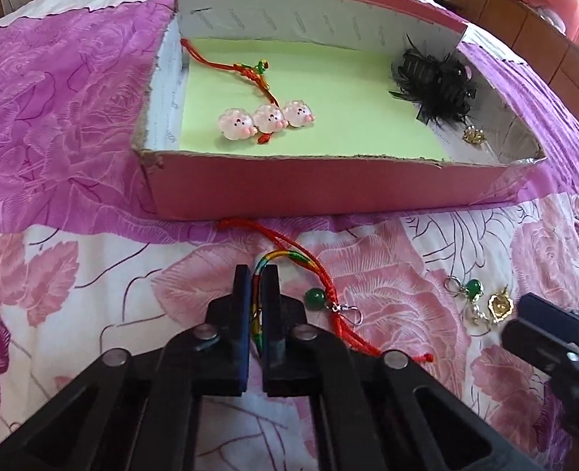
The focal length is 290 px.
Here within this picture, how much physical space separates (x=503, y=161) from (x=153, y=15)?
0.386 meters

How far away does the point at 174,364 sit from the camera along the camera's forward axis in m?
0.065

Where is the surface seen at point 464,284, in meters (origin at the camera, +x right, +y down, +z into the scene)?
(0.101, 0.030, 0.144)

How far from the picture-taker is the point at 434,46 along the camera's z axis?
21.5 cm

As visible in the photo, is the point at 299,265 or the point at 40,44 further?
the point at 40,44

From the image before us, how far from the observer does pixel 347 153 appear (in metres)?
0.177

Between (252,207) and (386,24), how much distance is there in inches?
8.30

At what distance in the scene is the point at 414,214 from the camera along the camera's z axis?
0.160m

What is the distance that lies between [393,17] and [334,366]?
0.263 metres

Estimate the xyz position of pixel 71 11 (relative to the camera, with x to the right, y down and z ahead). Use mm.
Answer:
(-334, -346, 253)

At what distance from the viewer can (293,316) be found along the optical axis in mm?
90

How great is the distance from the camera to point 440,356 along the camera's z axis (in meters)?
0.123

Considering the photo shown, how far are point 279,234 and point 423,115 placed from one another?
0.180 metres

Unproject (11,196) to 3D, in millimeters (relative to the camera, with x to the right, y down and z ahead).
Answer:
(-158, -17, 108)

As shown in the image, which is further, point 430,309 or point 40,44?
point 40,44

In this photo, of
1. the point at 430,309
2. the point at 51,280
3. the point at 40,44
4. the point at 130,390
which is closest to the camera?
the point at 130,390

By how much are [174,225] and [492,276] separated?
18.6cm

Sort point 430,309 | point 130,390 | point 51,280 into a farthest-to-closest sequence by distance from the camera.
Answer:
point 430,309
point 51,280
point 130,390

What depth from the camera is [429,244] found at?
0.499 ft

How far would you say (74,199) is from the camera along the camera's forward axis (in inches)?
4.53

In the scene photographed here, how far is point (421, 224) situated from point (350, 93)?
0.126 metres

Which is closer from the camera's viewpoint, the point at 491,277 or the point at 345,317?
the point at 345,317

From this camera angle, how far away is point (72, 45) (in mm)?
169
